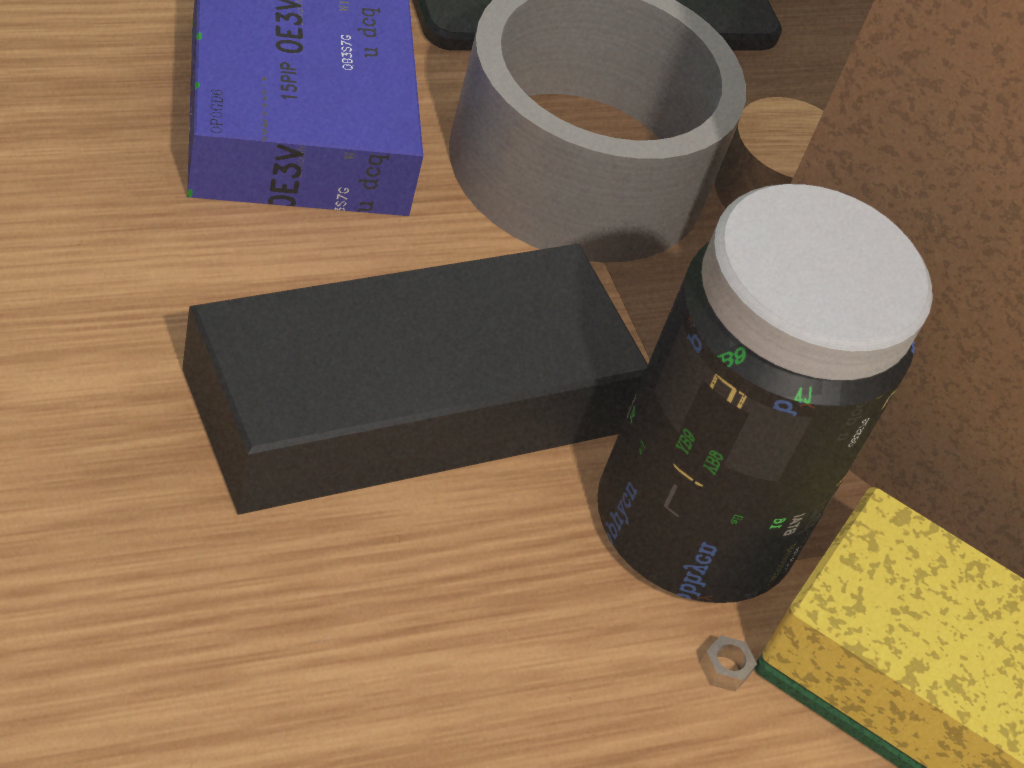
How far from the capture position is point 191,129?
0.575 m

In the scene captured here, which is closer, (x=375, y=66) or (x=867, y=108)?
(x=867, y=108)

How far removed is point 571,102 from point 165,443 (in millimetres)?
218

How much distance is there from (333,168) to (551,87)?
0.363 feet

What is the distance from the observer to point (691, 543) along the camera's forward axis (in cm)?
48.9

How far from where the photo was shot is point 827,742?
0.493 m

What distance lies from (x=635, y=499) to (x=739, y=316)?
81 mm

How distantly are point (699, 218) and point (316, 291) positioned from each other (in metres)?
0.163

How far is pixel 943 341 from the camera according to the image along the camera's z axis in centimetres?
51.0

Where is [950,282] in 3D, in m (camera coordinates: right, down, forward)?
(0.123, -0.028, 0.497)

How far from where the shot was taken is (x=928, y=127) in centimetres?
47.6

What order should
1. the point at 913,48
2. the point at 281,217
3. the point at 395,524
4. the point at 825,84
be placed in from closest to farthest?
the point at 913,48 → the point at 395,524 → the point at 281,217 → the point at 825,84

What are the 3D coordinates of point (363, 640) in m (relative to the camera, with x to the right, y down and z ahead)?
(-0.040, 0.070, 0.483)

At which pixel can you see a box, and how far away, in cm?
(305, 104), 57.2 cm

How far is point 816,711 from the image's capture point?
0.497 m

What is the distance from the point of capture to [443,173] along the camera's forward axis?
0.608m

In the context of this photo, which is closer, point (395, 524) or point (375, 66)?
point (395, 524)

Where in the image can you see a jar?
(762, 390)

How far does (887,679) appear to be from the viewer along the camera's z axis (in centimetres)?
47.3
